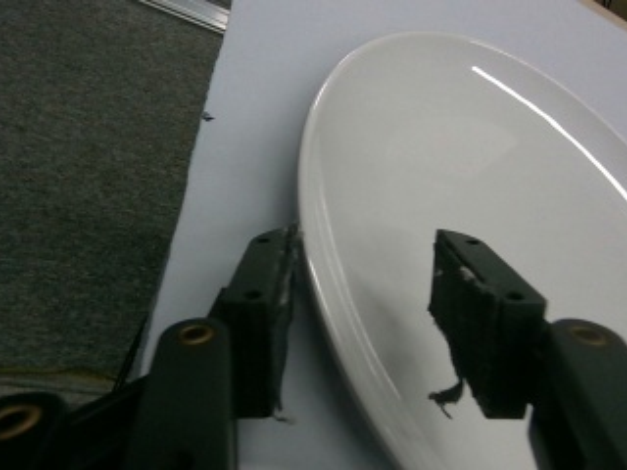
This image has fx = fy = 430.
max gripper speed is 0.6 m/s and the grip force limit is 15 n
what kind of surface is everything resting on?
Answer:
a plain, pale tabletop
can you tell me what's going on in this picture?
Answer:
a black two-fingered gripper is positioned over the rim of a glossy white plate, with one finger on each side of the edge.
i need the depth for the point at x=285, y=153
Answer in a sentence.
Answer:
Its depth is about 13.3 centimetres.
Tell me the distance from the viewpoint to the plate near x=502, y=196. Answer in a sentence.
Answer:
I'd say 17.1 centimetres.
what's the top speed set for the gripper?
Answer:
0.6 m/s
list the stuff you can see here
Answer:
a white plate, a pale table, black gripper fingers and some dark grey carpet.
